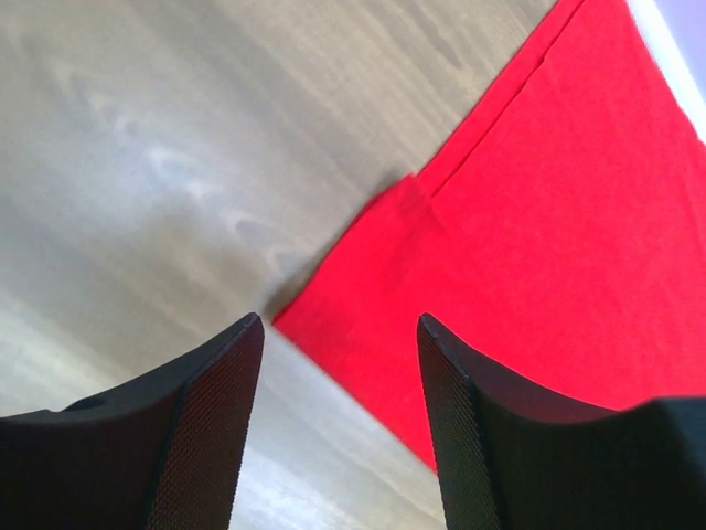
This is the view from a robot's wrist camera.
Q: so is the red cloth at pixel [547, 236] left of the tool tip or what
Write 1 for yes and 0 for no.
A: 0
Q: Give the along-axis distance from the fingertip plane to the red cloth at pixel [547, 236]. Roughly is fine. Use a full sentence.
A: Ignoring sideways offset, the red cloth at pixel [547, 236] is ahead of the fingertips along the gripper's pointing direction by 5 in.
